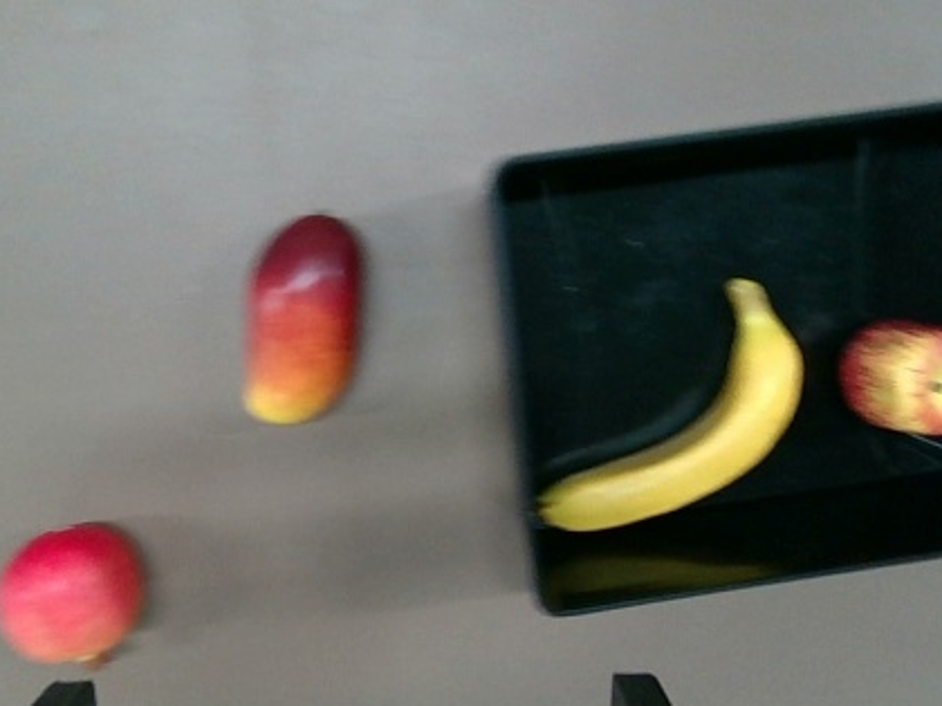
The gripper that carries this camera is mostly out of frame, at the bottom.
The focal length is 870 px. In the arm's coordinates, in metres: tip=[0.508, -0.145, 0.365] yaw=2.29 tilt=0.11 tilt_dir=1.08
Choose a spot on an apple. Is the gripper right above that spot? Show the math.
Apple: at (913, 379)
Going straight down, the gripper lands at: (373, 352)
Error right in the image: about 0.303 m
Error up in the image: about -0.012 m
Image right, in the arm's axes = (cos(yaw), sin(yaw)) = (cos(2.29), sin(2.29)) = (-0.659, 0.752)
Image up, in the arm's axes = (-sin(yaw), cos(yaw)) = (-0.752, -0.659)
Move = error right * image right + error up * image up = 0.303 * (-0.659, 0.752) + (-0.012) * (-0.752, -0.659) = (-0.191, 0.236) m
New position = tip + move = (0.508, -0.145) + (-0.191, 0.236) = (0.317, 0.091) m
Length of the move = sqrt((-0.191)^2 + 0.236^2) = 0.304 m
Lined up (within 0.02 m)? 0.304 >= 0.02, so no
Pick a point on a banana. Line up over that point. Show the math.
Banana: at (649, 482)
Going straight down, the gripper lands at: (373, 352)
Error right in the image: about 0.162 m
Error up in the image: about -0.076 m
Image right, in the arm's axes = (cos(yaw), sin(yaw)) = (cos(2.29), sin(2.29)) = (-0.659, 0.752)
Image up, in the arm's axes = (-sin(yaw), cos(yaw)) = (-0.752, -0.659)
Move = error right * image right + error up * image up = 0.162 * (-0.659, 0.752) + (-0.076) * (-0.752, -0.659) = (-0.050, 0.172) m
New position = tip + move = (0.508, -0.145) + (-0.050, 0.172) = (0.458, 0.027) m
Length of the move = sqrt((-0.050)^2 + 0.172^2) = 0.179 m
Lined up to begin with (within 0.02 m)? 0.179 >= 0.02, so no
